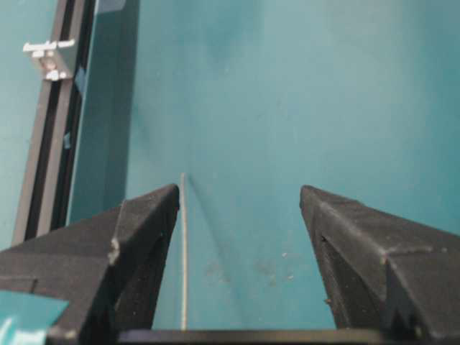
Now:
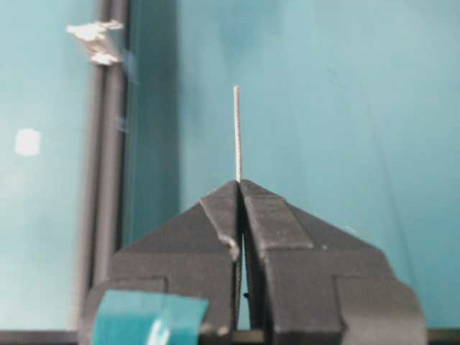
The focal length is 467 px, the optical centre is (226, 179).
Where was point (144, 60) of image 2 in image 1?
[96, 75]
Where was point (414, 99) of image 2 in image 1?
[348, 133]
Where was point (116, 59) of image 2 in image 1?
[65, 75]
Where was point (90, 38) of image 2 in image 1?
[40, 54]
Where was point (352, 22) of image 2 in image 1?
[297, 55]
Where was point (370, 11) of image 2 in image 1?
[314, 46]
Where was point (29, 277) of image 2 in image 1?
out of view
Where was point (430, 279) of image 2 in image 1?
hidden
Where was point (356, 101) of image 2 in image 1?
[295, 131]
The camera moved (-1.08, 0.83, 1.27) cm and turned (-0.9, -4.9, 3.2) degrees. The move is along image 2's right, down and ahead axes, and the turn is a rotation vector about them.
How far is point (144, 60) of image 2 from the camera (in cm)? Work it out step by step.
Match in image 1: (96, 75)
Lens distortion: small
Without the rotation = (96, 75) rotated by (0.9, 4.9, -3.2) degrees = (132, 76)
Shift in y = 76 - 60 = 16 px
Pixels from centre = 76 - 179 = -103 px
Depth = (focal length × move down - pixels from centre × move ahead) / shift = (467 × 0.83 - (-103) × 1.27) / 16 = (387.61 - (-130.81)) / 16 = 518.42 / 16 = 32.4 cm
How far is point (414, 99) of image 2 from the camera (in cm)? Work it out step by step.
Match in image 1: (348, 133)
Lens distortion: small
Without the rotation = (348, 133) rotated by (0.9, 4.9, -3.2) degrees = (389, 116)
Shift in x = 389 - 414 = -25 px
Pixels from centre = 389 - 226 = 163 px
Depth = (focal length × move right - pixels from centre × move ahead) / shift = (467 × (-1.08) - 163 × 1.27) / (-25) = (-504.36 - 207.01) / (-25) = -711.37 / (-25) = 28.5 cm
